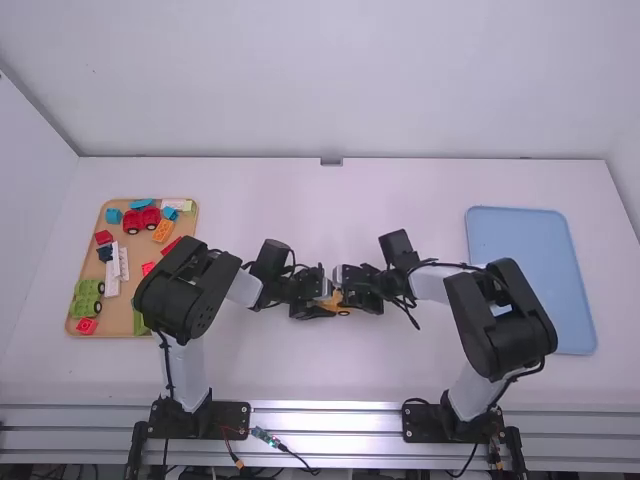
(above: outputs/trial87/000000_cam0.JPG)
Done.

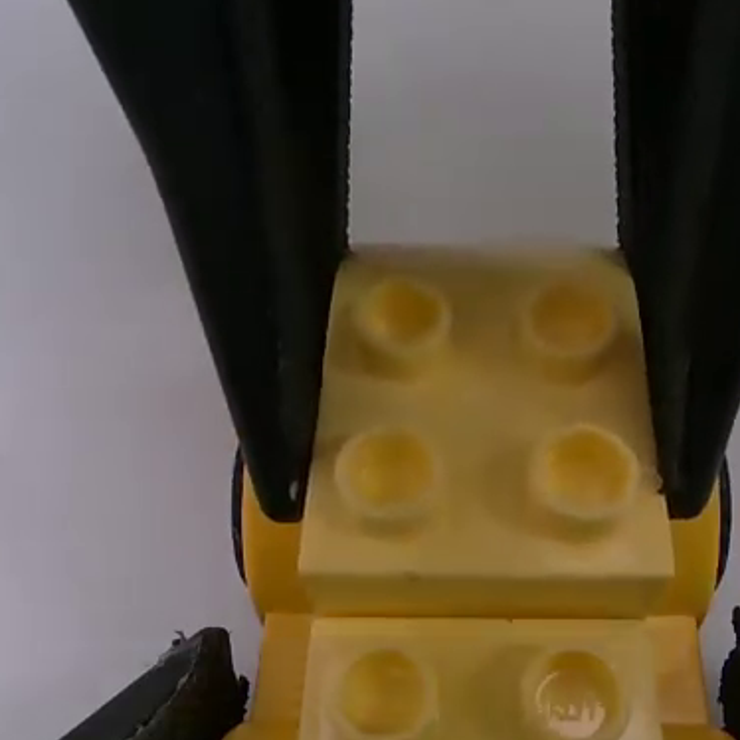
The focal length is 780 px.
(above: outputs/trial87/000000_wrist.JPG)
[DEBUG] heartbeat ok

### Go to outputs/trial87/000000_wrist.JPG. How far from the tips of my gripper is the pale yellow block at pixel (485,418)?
about 3.8 cm

